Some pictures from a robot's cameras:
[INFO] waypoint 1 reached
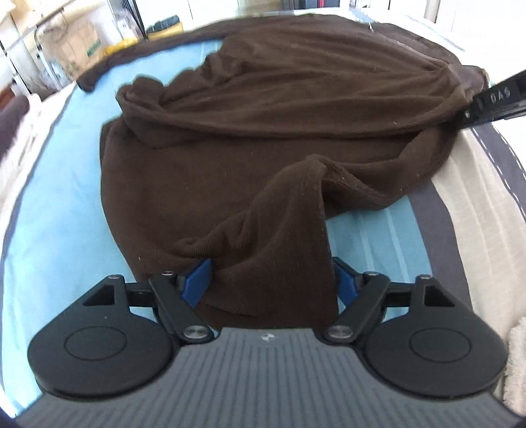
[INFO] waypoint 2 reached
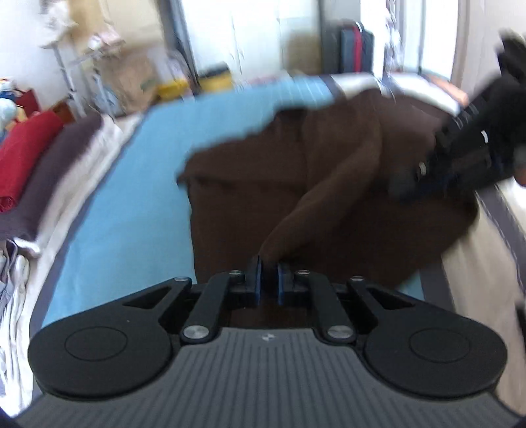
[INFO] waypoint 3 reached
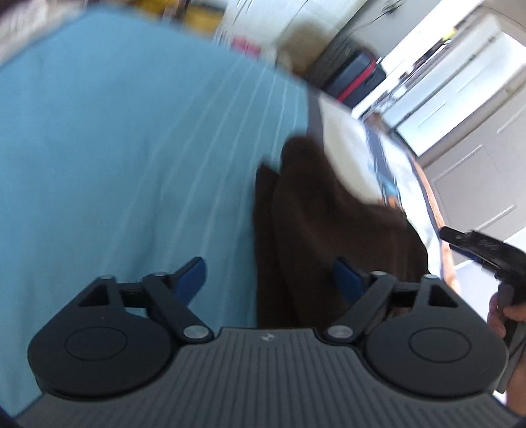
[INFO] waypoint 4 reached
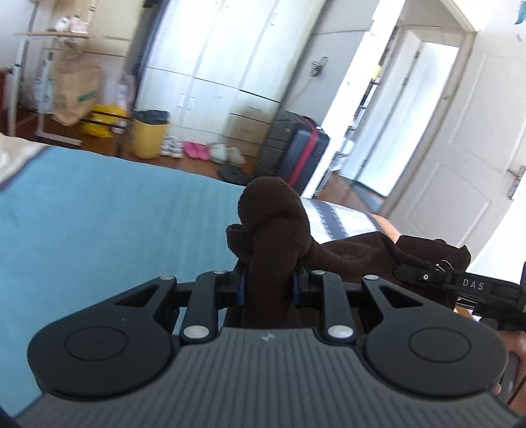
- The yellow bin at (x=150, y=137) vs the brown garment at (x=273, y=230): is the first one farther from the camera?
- Yes.
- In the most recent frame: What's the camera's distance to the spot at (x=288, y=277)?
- 12.1 centimetres.
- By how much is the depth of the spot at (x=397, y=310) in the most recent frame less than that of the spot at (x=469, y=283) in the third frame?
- 106.0 centimetres.
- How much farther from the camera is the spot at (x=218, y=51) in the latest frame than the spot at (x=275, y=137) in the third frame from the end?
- 96.4 centimetres.
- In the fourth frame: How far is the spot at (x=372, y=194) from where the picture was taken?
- 260.9 centimetres.
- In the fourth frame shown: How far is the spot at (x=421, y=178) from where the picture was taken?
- 161.1 centimetres.
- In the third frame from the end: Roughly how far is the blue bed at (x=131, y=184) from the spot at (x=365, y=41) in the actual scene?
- 129.7 centimetres.
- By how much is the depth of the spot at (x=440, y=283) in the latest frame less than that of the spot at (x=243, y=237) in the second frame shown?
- 10.6 centimetres.
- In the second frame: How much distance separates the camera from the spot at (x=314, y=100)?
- 55.4 centimetres.
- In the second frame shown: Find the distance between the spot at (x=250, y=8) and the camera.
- 136.6 centimetres.
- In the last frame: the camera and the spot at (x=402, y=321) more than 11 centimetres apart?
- No.
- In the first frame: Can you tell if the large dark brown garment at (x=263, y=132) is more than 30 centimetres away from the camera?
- No.
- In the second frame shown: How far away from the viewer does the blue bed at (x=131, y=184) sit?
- 40.7 centimetres.
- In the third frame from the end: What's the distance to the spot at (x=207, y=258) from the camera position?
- 27.9 centimetres.
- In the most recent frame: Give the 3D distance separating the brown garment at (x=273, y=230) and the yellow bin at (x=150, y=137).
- 137.8 centimetres.
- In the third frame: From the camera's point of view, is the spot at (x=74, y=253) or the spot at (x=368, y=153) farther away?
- The spot at (x=368, y=153).
